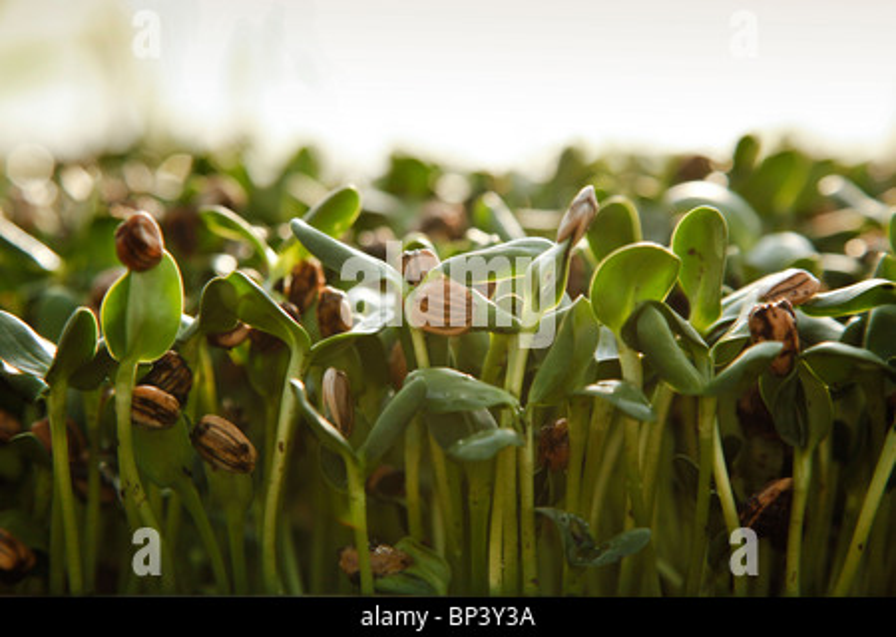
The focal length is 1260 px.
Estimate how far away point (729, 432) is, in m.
0.20
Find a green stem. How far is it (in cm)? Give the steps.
Location: (524, 484)
Edges: (514, 335), (524, 594)
Apparent size = sqrt((524 - 514)^2 + (594 - 335)^2) = 259 px
Actual size ≈ 3.8 cm
Distance from the camera = focal length * actual size / apparent size = 1260 * 3.8 / 259 = 18.5 cm
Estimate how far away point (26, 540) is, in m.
0.20
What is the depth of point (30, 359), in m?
0.18
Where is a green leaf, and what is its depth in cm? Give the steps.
Location: (701, 263)
Edges: (699, 208), (703, 331)
Apparent size = sqrt((703 - 699)^2 + (331 - 208)^2) = 123 px
Actual size ≈ 1.8 cm
Distance from the camera = focal length * actual size / apparent size = 1260 * 1.8 / 123 = 18.4 cm
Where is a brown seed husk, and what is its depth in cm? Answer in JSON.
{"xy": [777, 331], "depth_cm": 17.1}
